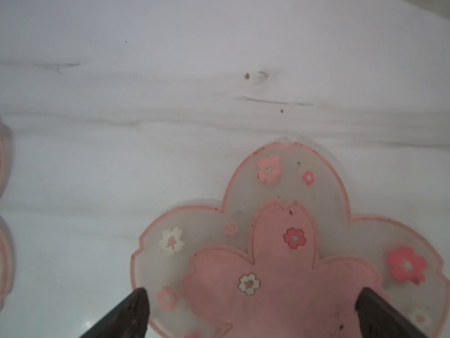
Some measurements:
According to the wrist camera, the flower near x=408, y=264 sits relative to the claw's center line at 6 millimeters up.
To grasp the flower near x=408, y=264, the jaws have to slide right.
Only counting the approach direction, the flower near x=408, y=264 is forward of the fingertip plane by 13 millimeters.
